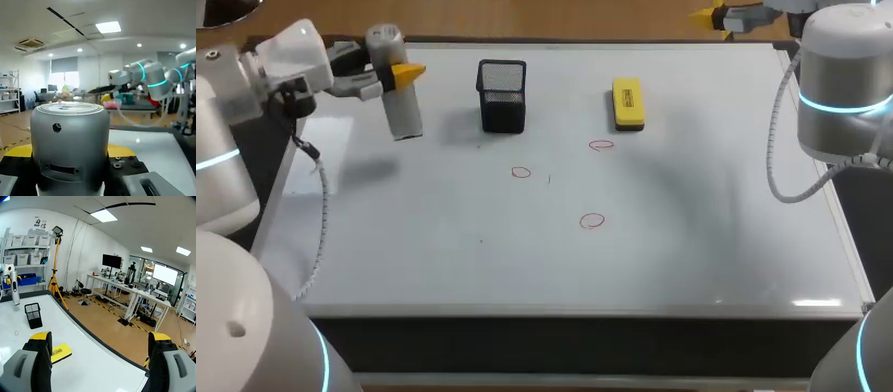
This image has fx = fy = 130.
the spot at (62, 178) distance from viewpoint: 66 mm.
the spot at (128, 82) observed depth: 615 mm.
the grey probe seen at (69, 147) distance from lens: 65 mm.
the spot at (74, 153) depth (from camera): 66 mm.
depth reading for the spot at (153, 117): 3899 mm.
